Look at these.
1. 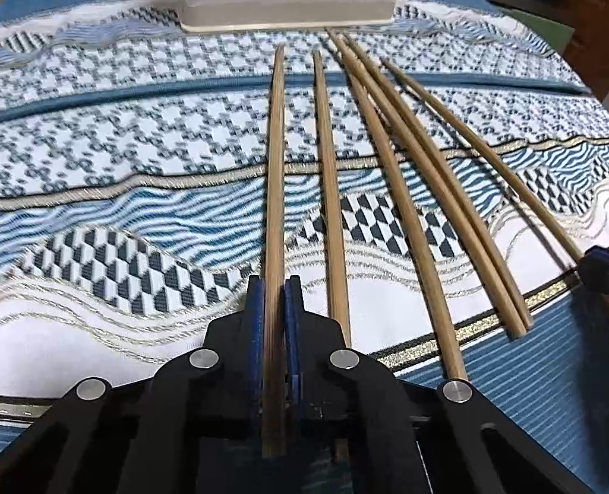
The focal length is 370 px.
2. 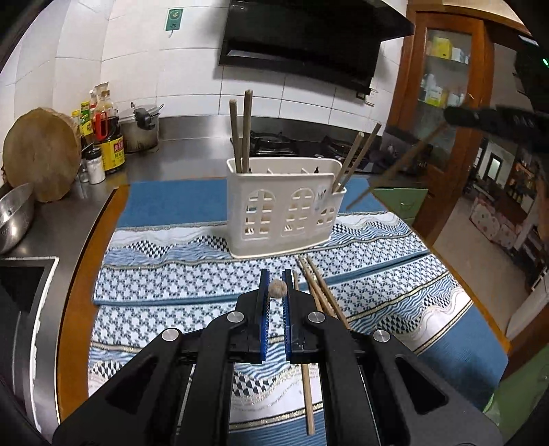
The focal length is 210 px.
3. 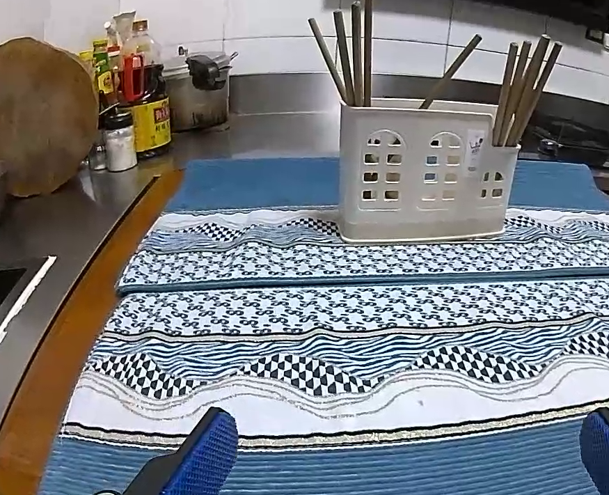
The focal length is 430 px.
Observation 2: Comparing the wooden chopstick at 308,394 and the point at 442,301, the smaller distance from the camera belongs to the wooden chopstick at 308,394.
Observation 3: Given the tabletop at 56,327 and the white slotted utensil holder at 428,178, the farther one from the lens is the white slotted utensil holder.
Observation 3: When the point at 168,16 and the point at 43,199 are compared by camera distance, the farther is the point at 168,16.
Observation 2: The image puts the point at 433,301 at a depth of 29 centimeters.
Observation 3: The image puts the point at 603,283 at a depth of 36 centimeters.
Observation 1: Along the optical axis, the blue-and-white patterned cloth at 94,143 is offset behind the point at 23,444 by 11 centimeters.
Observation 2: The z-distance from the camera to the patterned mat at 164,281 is 26 centimeters.
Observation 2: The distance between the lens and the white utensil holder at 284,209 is 30 centimeters.
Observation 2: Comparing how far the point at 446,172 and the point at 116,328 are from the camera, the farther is the point at 446,172.
